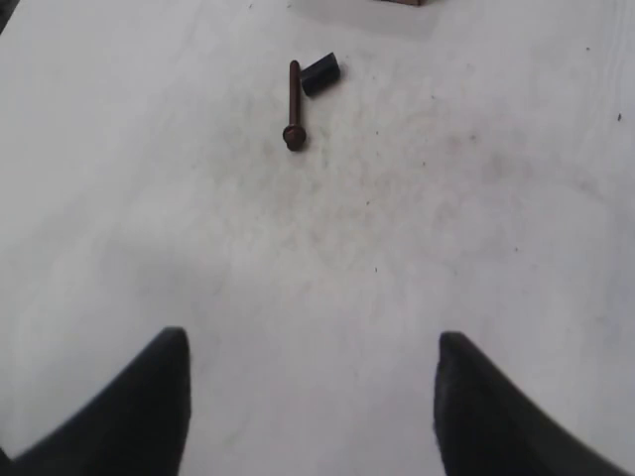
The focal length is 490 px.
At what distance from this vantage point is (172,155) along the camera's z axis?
1.378ft

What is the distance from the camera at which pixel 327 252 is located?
0.33m

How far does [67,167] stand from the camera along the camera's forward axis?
0.47 metres

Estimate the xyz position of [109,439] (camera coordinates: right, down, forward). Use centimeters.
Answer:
(-3.4, 3.6, 7.9)

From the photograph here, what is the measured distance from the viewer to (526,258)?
0.27 meters

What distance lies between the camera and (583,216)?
26.6cm

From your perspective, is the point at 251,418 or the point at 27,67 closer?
the point at 251,418

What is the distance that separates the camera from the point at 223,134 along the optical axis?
40.4 cm

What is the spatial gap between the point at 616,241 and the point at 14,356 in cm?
46.0

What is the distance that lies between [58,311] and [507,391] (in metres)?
0.42

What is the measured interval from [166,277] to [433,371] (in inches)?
8.28

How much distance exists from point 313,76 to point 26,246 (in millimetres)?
313

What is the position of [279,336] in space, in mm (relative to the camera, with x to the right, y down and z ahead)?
(-30, 79, 320)

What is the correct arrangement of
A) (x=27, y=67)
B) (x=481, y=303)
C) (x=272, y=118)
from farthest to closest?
1. (x=27, y=67)
2. (x=272, y=118)
3. (x=481, y=303)

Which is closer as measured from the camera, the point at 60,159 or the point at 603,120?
the point at 603,120

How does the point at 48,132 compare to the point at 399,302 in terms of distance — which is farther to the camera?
the point at 48,132

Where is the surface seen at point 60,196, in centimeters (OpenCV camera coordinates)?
(-24.7, -1.7, 46.3)

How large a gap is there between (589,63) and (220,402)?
1.003 feet

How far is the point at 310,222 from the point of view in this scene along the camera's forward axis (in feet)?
1.12

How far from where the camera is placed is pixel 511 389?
0.317ft

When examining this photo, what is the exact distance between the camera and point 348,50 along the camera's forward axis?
1.231 feet

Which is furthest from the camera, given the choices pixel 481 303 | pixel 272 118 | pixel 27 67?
pixel 27 67

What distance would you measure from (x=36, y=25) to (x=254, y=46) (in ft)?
1.08
